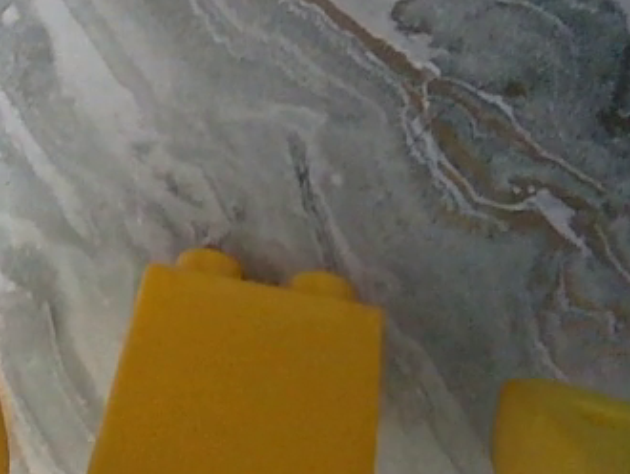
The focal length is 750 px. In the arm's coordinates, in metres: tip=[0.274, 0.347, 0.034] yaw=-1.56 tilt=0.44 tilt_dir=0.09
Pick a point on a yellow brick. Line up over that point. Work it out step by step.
Yellow brick: pixel (241, 429)
Going straight down, the gripper lands at: (251, 417)
Offset right in the image ≈ -0.001 m
Offset up in the image ≈ 0.001 m
Image right, in the arm's axes = (cos(yaw), sin(yaw)) = (cos(-1.56), sin(-1.56)) = (0.011, -1.000)
Image up, in the arm's axes = (-sin(yaw), cos(yaw)) = (1.000, 0.011)
Move = offset right × image right + offset up × image up = -0.001 × (0.011, -1.000) + 0.001 × (1.000, 0.011) = (0.001, 0.001) m
Goal = tip + move = (0.274, 0.347) + (0.001, 0.001) = (0.275, 0.348) m
Distance to move = √(0.001² + 0.001²) = 0.001 m
Already lined up (within 0.02 m)? 0.001 < 0.02, so yes
